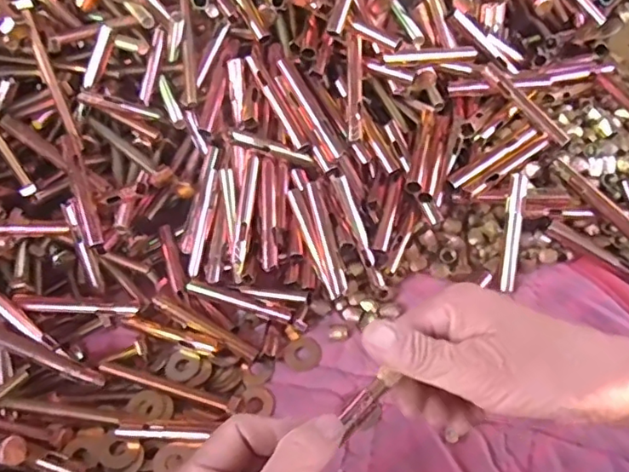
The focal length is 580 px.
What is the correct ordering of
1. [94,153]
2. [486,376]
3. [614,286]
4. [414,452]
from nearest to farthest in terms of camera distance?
[486,376]
[414,452]
[614,286]
[94,153]

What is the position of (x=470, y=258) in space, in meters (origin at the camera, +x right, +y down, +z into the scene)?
(0.115, 0.017, 0.419)

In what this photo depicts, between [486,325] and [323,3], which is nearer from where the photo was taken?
[486,325]

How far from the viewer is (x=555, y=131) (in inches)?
16.84

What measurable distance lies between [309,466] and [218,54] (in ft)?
1.015

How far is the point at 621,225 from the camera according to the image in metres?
0.402

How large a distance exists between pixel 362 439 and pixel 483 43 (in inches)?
12.63

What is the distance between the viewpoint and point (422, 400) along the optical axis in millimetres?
292

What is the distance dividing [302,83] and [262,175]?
0.237 ft

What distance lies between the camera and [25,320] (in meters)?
0.398

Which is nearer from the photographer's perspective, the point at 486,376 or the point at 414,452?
the point at 486,376

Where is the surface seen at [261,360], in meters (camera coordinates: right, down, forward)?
(-0.037, 0.087, 0.402)

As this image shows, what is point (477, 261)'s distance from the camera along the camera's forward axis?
0.418m

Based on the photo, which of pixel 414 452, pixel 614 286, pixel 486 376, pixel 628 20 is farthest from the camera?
pixel 628 20

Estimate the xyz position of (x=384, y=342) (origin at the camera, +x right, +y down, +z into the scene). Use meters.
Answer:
(0.033, 0.051, 0.274)

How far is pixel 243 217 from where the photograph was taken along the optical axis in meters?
0.421

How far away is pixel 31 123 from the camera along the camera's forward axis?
0.427 meters

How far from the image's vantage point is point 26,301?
0.406 meters

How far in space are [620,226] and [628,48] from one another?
0.657 feet

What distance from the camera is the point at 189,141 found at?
454 millimetres

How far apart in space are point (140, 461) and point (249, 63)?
282 millimetres

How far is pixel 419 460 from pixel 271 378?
0.369ft

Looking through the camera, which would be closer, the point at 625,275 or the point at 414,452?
the point at 414,452
